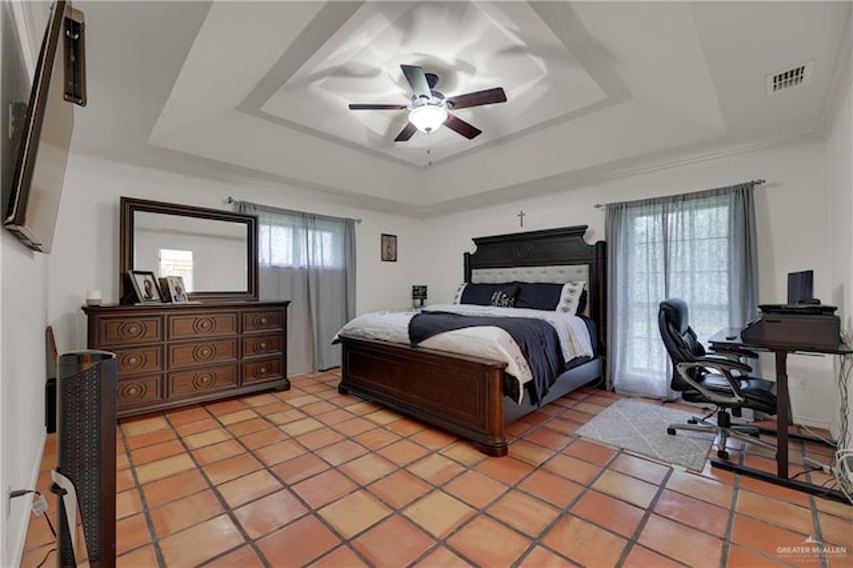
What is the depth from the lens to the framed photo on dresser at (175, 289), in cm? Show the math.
Edge pixels: (161, 292), (187, 292)
Real span across the view ≈ 26.1 cm
Span in the image = 187 − 161 = 26 px
Focal length ≈ 360 px
Depth = focal length × real span / span in the image = 360 × 26.1 / 26 = 361.4 cm
